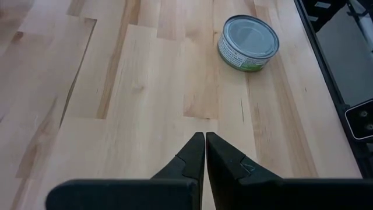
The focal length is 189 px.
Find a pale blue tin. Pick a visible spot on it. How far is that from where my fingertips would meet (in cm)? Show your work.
Where the fingertips would meet: pixel (205, 140), depth ≈ 11.0 cm
Pale blue tin: pixel (248, 42), depth ≈ 26.4 cm
Ahead = object depth - fingertip depth = 26.4 - 11.0 = 15.4 cm
Right of the fingertips ≈ 7.4 cm
Down from the fingertips ≈ -10.9 cm
Straight-line distance = sqrt(ahead^2 + right^2 + down^2) = sqrt(15.4^2 + 7.4^2 + (-10.9)^2) = 20.3 cm
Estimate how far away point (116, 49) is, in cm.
25.7
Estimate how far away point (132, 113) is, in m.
0.220
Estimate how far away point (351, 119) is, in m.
0.252
